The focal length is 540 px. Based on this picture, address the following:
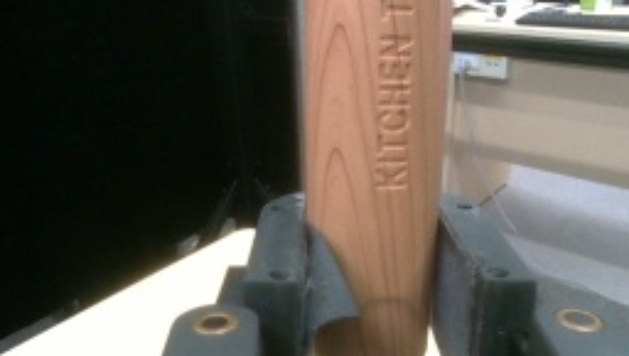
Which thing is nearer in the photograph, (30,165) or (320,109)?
(320,109)

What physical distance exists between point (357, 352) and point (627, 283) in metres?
1.55

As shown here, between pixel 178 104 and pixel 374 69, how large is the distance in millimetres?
1242

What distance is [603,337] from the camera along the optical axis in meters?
0.07

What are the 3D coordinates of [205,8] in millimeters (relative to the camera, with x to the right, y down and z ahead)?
(-252, -391, 1253)

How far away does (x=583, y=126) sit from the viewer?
128.9 centimetres

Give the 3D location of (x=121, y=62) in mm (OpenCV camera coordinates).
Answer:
(-407, -243, 1142)

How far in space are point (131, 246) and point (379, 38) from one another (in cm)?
127.3

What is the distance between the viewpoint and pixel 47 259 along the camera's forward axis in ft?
3.64

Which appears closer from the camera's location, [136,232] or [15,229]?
[15,229]

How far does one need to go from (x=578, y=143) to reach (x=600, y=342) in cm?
139.1

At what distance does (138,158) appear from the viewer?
1.22 meters

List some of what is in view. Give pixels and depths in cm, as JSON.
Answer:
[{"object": "handle", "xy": [369, 92], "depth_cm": 8.5}]

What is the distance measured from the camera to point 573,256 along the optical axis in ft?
4.92

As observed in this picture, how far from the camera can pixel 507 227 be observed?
65.26 inches

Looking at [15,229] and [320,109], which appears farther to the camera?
[15,229]

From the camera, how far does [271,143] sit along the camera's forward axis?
4.455ft

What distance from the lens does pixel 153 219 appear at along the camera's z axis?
1.29m
